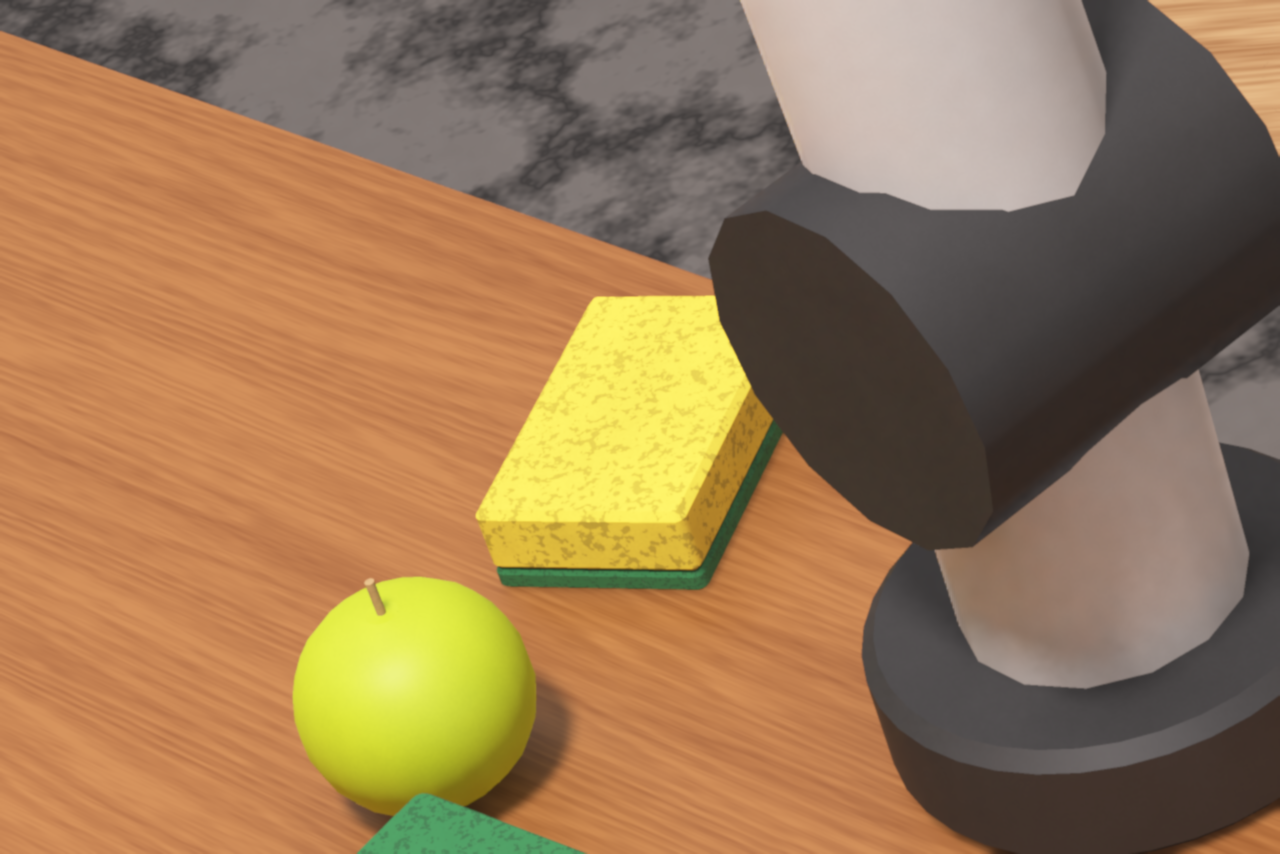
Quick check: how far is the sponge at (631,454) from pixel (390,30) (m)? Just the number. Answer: 2.01
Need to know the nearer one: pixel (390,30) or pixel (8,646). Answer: pixel (8,646)
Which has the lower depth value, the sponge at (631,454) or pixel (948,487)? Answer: pixel (948,487)
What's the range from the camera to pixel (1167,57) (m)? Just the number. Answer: 1.28
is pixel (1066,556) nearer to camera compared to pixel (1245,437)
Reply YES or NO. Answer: YES.
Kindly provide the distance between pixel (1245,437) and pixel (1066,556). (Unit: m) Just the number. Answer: 1.62
